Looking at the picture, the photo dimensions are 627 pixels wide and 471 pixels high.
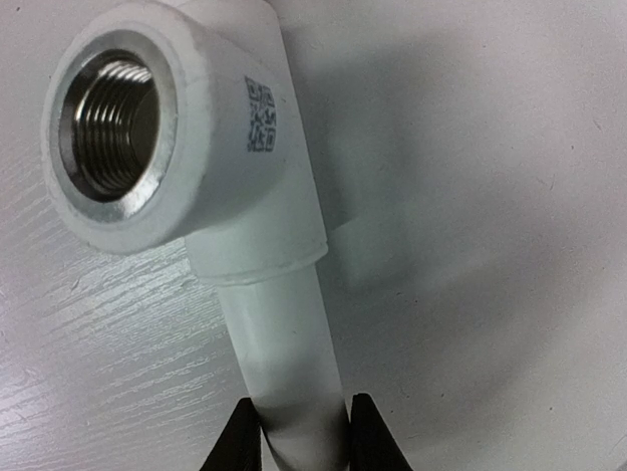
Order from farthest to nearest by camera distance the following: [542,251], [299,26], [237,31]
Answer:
[542,251]
[299,26]
[237,31]

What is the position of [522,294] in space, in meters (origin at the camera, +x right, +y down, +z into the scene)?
(0.081, 0.023, 0.116)

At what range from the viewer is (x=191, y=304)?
100 mm

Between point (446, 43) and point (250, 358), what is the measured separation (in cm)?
11.6

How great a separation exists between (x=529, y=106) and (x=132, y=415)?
0.186 m

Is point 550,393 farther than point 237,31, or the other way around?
point 550,393

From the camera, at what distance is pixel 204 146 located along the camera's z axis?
0.133ft

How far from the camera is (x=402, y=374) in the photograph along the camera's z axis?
11.3 centimetres

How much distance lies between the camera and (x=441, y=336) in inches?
4.44

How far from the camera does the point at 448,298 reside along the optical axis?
111 mm

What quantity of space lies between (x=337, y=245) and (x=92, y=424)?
0.378ft

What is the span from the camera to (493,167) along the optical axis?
0.354ft

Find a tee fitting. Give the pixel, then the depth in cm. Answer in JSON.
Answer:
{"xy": [207, 155], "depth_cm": 4.1}

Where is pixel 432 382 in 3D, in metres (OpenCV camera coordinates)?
(0.044, 0.054, 0.115)

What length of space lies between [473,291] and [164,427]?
0.121 meters

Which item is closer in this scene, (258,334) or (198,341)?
(258,334)

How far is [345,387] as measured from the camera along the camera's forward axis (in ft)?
0.363

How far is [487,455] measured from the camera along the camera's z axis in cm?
12.5
